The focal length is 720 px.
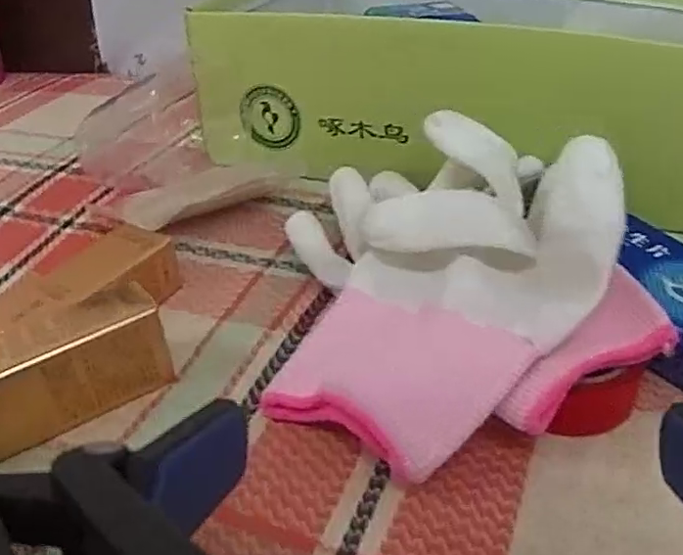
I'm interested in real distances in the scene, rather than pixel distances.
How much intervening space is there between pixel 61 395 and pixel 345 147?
0.189 metres

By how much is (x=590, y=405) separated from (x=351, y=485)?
0.077 meters

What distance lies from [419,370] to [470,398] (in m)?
0.018

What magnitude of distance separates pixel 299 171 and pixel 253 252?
0.233 ft

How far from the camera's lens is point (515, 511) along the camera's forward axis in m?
0.196

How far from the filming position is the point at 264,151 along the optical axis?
0.378 m

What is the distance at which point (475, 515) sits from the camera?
19.7cm

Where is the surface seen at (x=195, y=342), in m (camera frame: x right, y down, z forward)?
(-0.056, 0.025, 0.272)

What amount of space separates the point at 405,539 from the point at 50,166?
0.331 meters

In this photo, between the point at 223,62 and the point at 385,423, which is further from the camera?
the point at 223,62

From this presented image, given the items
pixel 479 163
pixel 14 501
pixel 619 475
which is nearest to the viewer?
pixel 14 501

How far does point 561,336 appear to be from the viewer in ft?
0.683

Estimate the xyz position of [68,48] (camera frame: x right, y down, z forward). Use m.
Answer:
(-0.253, -0.200, 0.605)

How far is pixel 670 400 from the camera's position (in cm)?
22.7

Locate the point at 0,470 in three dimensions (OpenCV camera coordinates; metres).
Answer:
(-0.116, 0.065, 0.220)

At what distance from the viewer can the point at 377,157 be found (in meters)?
0.352

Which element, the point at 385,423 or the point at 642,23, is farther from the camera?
the point at 642,23

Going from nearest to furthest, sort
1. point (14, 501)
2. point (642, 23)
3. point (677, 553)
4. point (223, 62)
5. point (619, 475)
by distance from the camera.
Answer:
point (14, 501)
point (677, 553)
point (619, 475)
point (223, 62)
point (642, 23)

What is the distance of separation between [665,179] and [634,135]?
0.025 m

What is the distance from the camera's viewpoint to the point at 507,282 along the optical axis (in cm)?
23.5

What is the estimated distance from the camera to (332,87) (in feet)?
1.115

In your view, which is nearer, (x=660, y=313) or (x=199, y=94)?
(x=660, y=313)

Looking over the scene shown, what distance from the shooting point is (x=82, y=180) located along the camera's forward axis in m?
0.396
